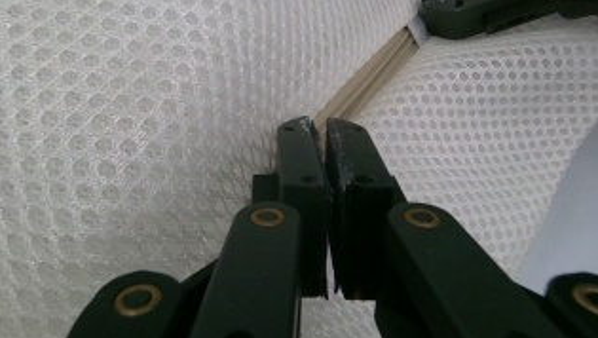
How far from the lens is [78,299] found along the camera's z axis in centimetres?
8.2

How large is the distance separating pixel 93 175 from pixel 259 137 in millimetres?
42

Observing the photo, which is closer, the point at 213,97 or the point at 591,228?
the point at 213,97

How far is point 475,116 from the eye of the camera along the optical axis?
0.483ft

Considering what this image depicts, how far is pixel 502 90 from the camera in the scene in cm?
15.3

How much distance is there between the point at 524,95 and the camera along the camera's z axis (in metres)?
0.158

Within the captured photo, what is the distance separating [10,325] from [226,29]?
7.8cm

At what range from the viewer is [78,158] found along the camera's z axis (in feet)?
0.267

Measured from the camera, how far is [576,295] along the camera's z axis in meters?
0.059

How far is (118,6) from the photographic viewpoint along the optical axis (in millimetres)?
87

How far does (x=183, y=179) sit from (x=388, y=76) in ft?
0.301

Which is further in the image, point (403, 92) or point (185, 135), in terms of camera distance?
point (403, 92)

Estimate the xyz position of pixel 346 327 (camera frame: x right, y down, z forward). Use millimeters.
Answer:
(12, 40, 107)

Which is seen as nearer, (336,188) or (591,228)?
(336,188)

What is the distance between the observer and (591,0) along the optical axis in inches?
6.05

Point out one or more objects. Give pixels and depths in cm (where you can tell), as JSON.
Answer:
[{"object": "zipper", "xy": [367, 86], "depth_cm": 14.4}, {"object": "mesh bag", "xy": [84, 128]}]

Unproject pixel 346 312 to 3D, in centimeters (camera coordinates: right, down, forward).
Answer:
(1.2, 3.6, 10.7)

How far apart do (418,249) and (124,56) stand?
71 millimetres
